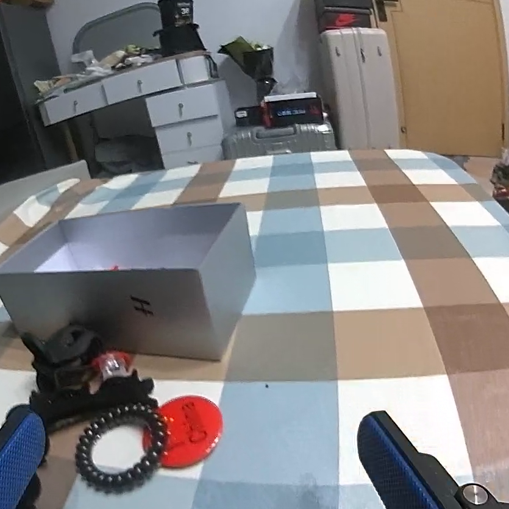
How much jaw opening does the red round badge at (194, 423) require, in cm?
My estimate is 2.7 centimeters.
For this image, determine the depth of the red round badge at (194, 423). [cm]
Close to 18.1 centimeters.
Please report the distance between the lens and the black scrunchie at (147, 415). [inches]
7.4 inches from the camera.
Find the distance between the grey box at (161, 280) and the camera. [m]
I'd estimate 0.202 meters.
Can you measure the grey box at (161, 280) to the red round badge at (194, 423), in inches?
The distance is about 3.1 inches.
